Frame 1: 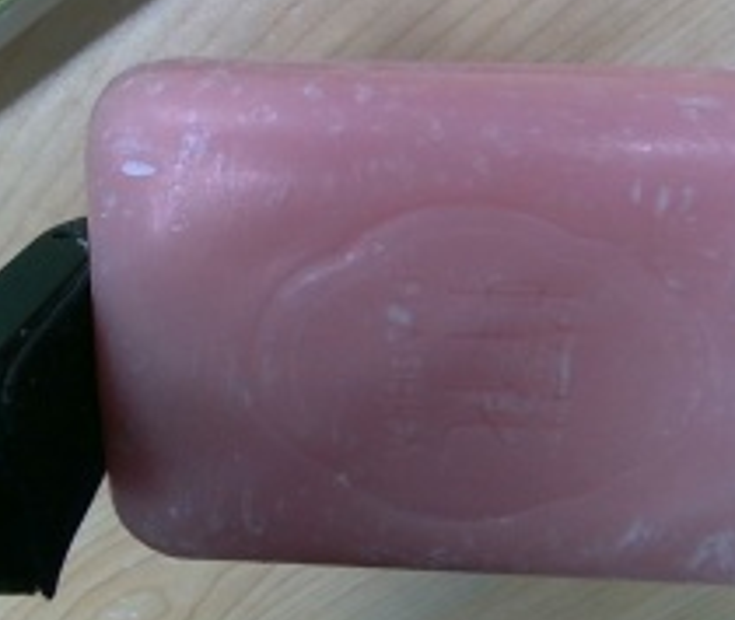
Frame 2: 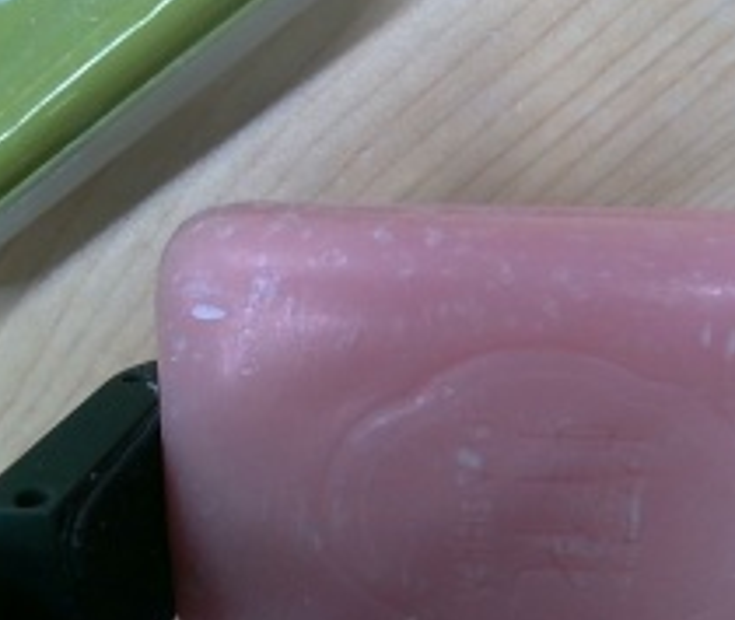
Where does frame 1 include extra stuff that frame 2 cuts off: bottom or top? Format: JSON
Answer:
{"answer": "bottom"}
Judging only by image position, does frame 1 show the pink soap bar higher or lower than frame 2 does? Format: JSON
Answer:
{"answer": "higher"}
